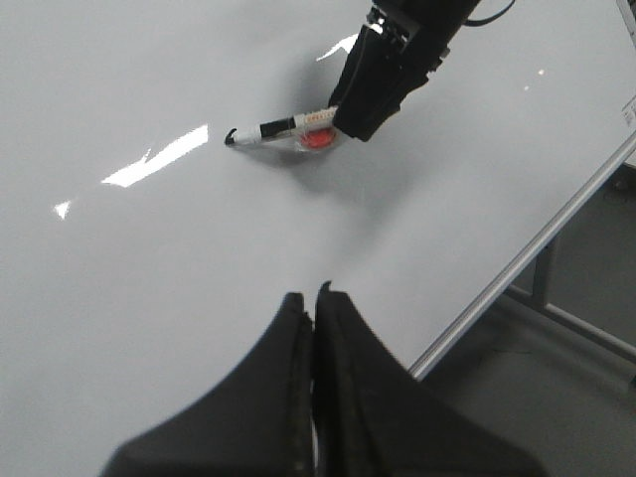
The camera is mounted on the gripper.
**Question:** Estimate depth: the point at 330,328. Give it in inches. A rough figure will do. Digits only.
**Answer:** 4

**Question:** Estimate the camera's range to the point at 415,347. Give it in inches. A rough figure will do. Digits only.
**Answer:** 18

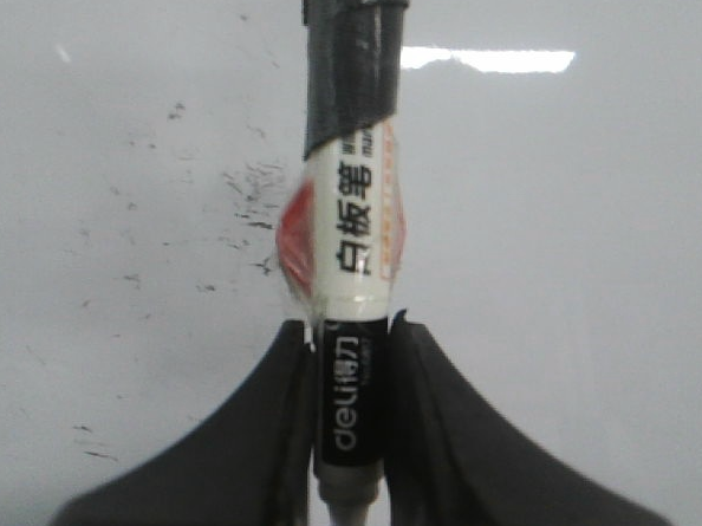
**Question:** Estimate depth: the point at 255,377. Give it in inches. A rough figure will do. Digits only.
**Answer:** 4

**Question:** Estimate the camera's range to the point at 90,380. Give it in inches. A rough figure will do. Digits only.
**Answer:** 9

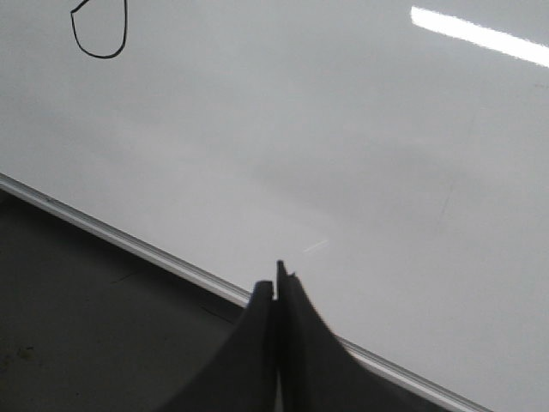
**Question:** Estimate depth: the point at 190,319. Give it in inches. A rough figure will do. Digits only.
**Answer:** 43

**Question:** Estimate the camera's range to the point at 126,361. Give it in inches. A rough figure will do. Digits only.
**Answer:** 40

